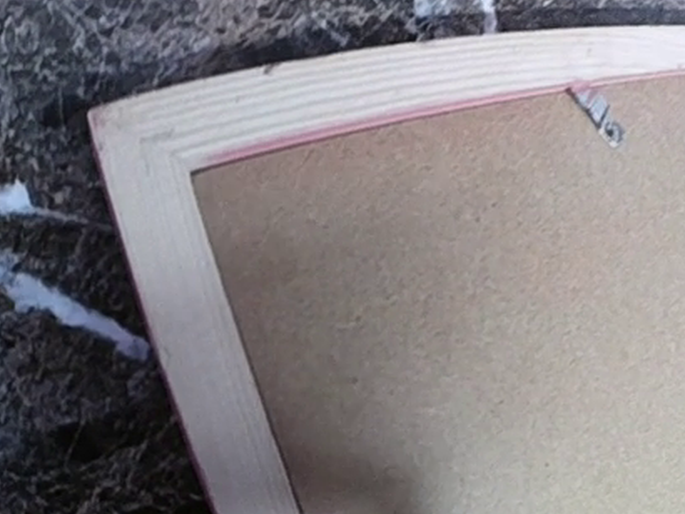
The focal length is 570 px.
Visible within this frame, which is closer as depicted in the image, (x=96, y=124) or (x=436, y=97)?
(x=96, y=124)

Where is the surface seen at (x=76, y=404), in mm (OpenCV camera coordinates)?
(-51, 28, 100)

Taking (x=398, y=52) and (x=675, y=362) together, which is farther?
(x=675, y=362)

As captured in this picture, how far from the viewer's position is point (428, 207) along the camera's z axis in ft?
0.423

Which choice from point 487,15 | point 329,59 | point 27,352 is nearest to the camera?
point 27,352

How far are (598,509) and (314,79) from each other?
0.131 metres

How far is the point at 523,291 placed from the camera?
0.443 ft

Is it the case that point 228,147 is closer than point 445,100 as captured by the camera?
Yes

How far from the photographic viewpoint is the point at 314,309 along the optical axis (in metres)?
0.116

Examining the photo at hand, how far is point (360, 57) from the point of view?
122mm

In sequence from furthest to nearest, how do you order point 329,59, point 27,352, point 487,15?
point 487,15 → point 329,59 → point 27,352

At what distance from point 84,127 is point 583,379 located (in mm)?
133

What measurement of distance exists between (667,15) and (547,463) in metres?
0.172

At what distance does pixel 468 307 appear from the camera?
0.129 m

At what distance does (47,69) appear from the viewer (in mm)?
104

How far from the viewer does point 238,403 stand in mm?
103

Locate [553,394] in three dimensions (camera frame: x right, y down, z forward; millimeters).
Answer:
(53, 33, 134)

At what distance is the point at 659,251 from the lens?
0.155 meters

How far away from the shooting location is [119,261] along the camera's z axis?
106 millimetres

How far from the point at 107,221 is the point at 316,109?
0.048m

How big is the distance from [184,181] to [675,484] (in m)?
0.162

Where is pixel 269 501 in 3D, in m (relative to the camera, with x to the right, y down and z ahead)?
(-0.013, 0.046, 0.101)

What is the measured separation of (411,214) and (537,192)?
3.8cm
